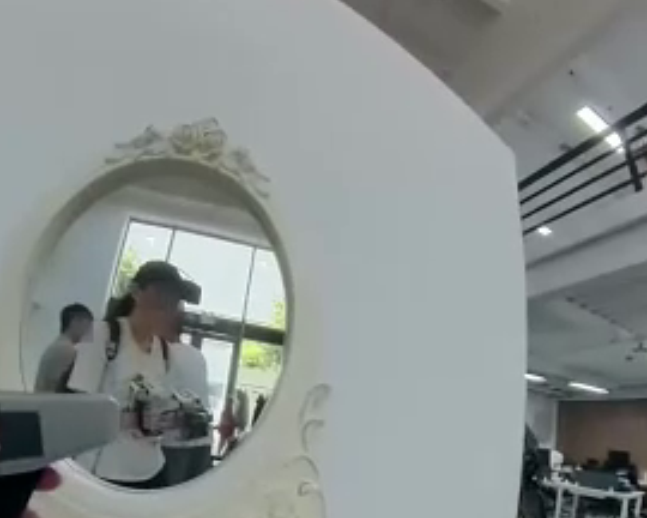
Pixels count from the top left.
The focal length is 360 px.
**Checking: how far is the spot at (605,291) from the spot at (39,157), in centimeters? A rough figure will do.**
396 centimeters

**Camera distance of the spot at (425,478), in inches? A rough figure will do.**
25 inches

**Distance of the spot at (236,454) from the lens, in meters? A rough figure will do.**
0.51 meters

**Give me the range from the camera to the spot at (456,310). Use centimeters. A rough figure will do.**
83 centimeters

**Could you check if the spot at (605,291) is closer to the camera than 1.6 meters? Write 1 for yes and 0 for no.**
0

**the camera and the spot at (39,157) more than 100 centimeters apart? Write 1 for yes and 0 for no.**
0

